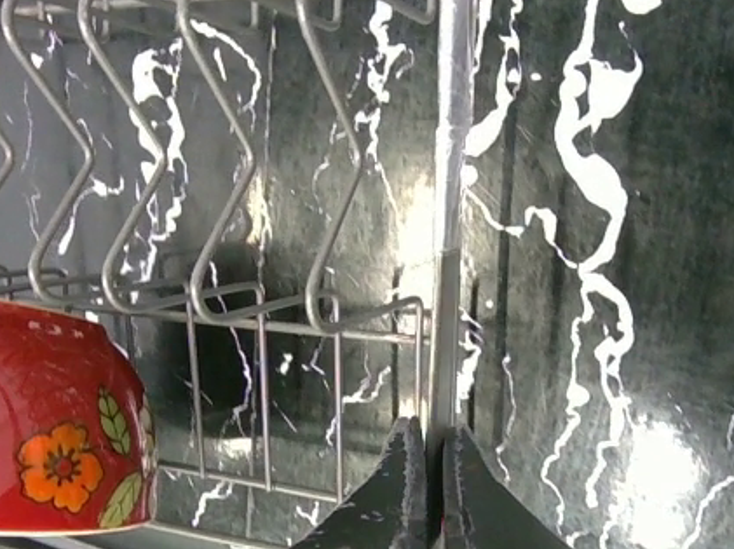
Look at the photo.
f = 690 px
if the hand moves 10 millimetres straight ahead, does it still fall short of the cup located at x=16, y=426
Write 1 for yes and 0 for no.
1
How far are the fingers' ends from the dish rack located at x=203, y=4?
around 197 millimetres
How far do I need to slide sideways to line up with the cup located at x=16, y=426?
left 115 millimetres
